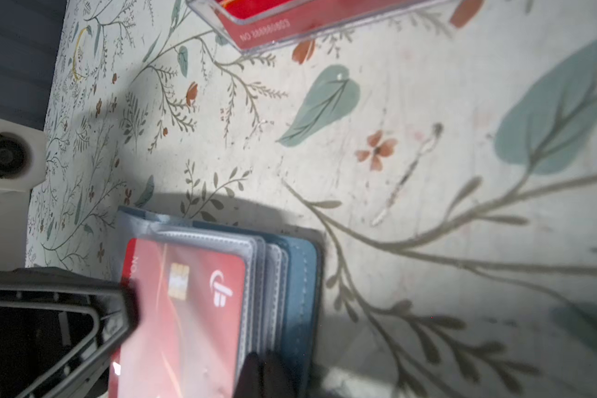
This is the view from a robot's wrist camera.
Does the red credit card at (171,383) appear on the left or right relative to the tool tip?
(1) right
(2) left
2

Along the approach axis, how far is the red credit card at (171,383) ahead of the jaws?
7 millimeters.

